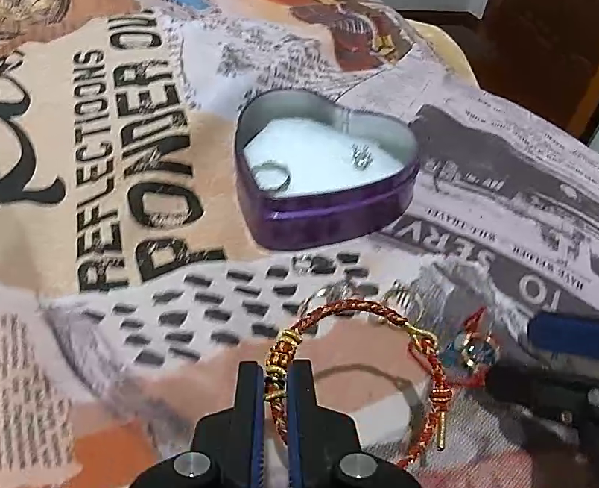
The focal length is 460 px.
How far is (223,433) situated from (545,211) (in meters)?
0.240

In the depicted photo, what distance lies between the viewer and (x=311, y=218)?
0.692 feet

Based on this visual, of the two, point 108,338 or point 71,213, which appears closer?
point 108,338

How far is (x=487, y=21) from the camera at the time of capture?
75.86 inches

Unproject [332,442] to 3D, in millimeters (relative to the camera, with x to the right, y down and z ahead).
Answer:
(7, 41, 88)

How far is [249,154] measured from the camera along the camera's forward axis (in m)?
0.245

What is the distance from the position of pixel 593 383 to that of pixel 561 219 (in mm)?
148

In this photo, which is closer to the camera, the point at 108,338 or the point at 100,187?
the point at 108,338

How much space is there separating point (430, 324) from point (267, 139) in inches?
5.33

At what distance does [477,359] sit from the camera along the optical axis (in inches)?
7.29

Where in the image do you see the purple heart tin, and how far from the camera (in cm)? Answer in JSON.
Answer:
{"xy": [327, 171], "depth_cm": 23.7}

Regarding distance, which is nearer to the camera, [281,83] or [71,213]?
[71,213]

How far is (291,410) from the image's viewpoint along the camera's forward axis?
0.099 meters

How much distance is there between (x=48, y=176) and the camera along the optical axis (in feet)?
0.759

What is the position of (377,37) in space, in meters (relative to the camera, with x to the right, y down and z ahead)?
(0.085, -0.222, 0.455)

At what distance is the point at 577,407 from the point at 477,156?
196 millimetres

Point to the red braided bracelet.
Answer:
[352, 313]

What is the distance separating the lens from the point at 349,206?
0.214 metres

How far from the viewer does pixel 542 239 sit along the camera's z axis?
9.23 inches
